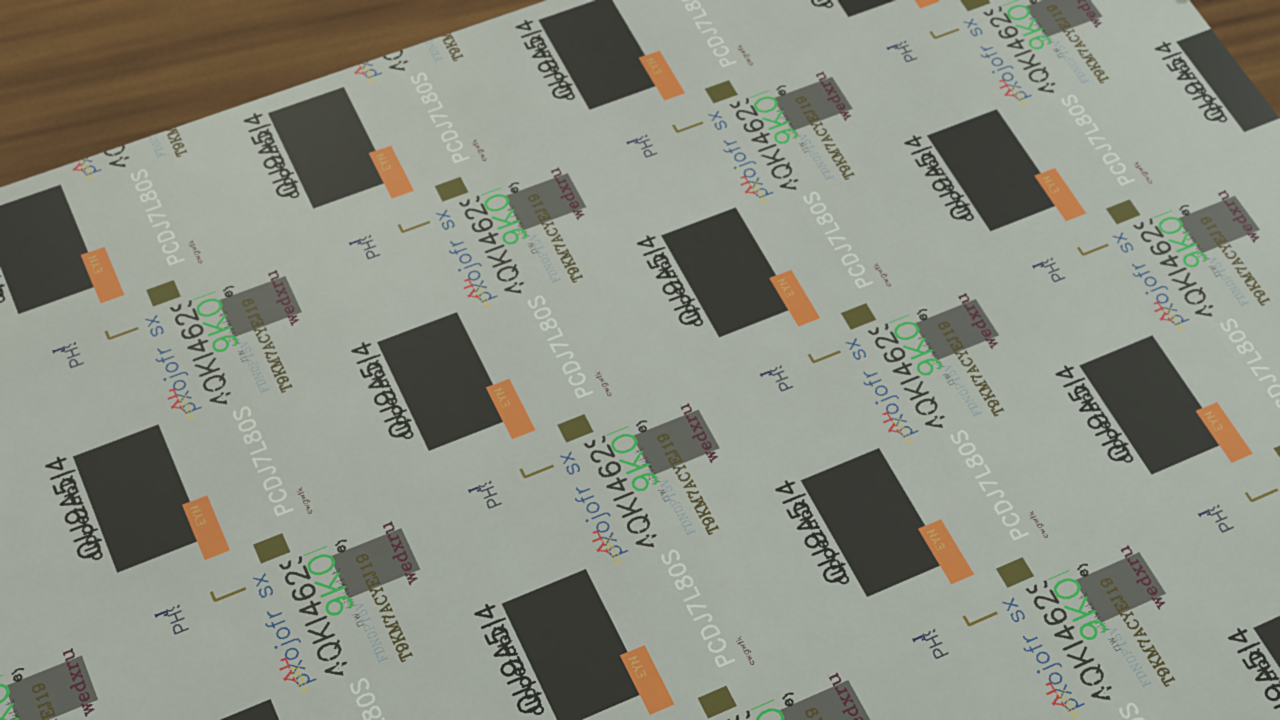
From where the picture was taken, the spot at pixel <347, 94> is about 386 millimeters away.
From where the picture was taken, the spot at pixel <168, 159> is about 378 millimeters away.
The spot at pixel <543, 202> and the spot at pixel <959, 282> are 72 millimeters apart.
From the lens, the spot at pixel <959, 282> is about 369 millimeters away.
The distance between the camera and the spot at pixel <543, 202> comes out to 375 millimeters.
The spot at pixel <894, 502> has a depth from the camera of 347 millimeters.
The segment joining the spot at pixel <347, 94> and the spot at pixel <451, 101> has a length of 18 millimeters.
